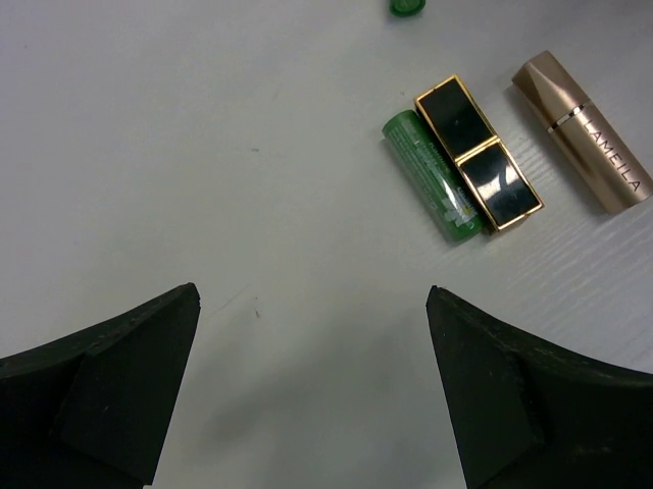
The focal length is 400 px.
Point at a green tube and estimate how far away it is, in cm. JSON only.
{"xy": [432, 175], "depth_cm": 18.9}
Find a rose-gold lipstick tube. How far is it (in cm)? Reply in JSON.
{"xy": [574, 122], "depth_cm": 17.6}
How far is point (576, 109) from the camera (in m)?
0.17
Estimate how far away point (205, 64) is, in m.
0.24
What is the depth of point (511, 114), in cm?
19.9
